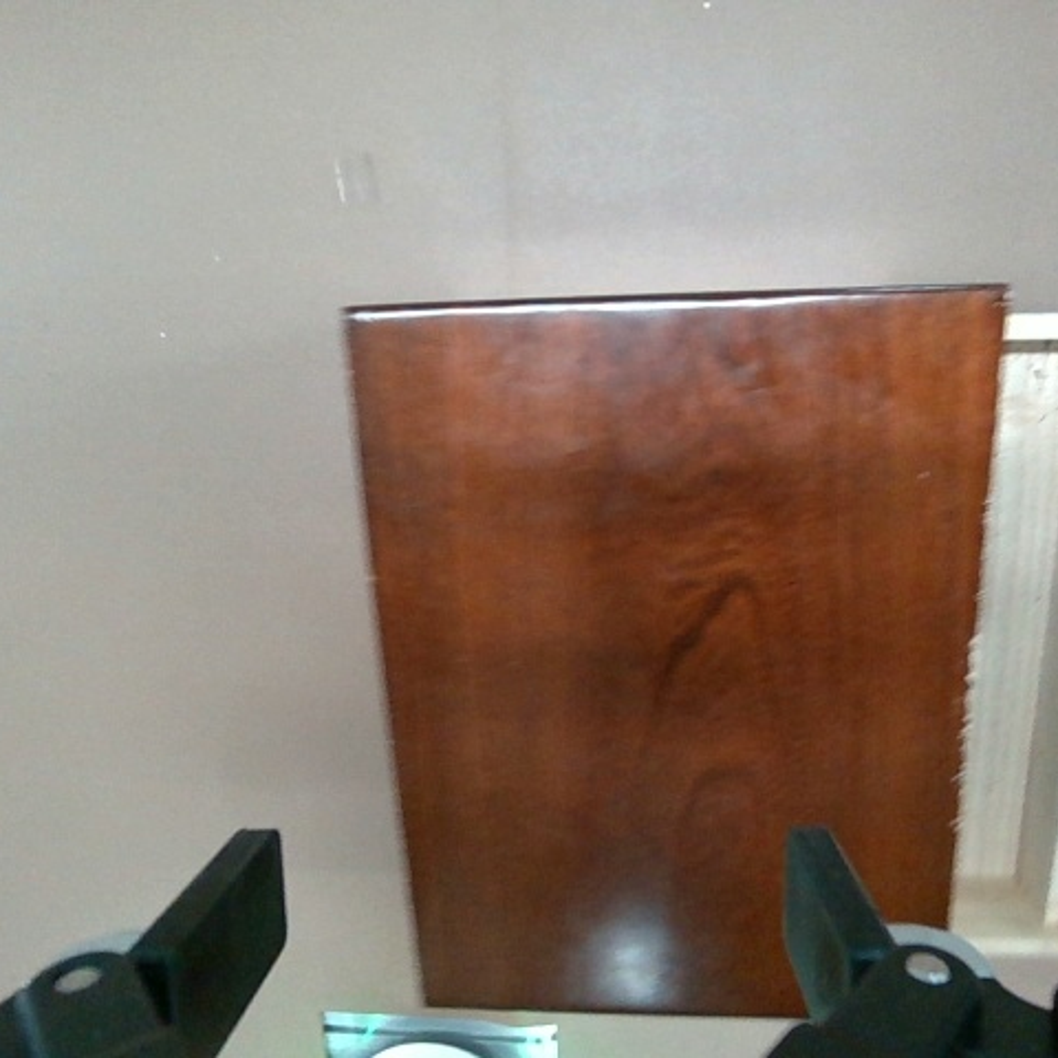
In reality, the dark wooden box is 9.8 inches wide.
The drawer sits 17.3 inches from the camera.
